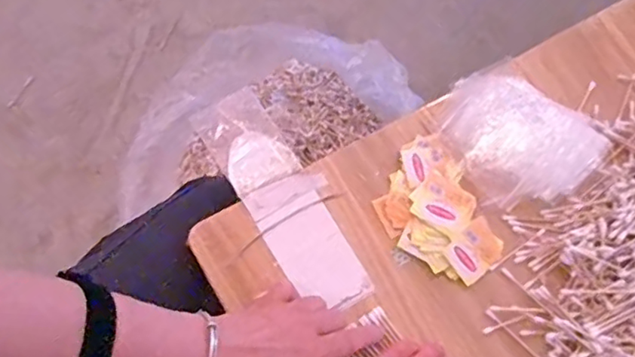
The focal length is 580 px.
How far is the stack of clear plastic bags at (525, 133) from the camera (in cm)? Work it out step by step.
Edges: (457, 81), (573, 190)
Real size ≈ 15.1 cm
Apparent size = sqrt((573 - 457)^2 + (190 - 81)^2) = 159 px
Distance from the camera = focal length * real size / apparent size = 580 * 15.1 / 159 = 55.1 cm
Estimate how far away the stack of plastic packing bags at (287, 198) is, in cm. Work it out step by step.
Edges: (239, 89), (329, 306)
Real size ≈ 21.0 cm
Apparent size = sqrt((329 - 239)^2 + (306 - 89)^2) = 235 px
Distance from the camera = focal length * real size / apparent size = 580 * 21.0 / 235 = 51.8 cm
